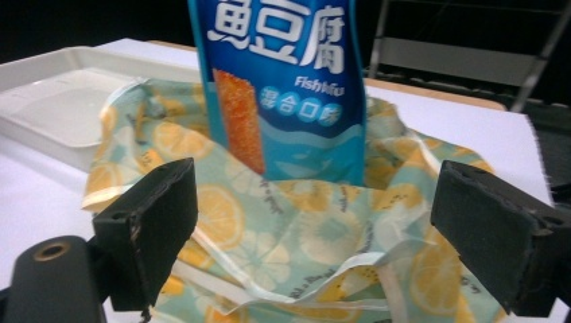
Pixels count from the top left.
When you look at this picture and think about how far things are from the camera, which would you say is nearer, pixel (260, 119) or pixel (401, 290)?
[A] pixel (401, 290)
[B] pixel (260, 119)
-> [A]
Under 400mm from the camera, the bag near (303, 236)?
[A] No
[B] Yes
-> [B]
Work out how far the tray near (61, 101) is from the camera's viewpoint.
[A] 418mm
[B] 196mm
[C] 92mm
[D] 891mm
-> [A]
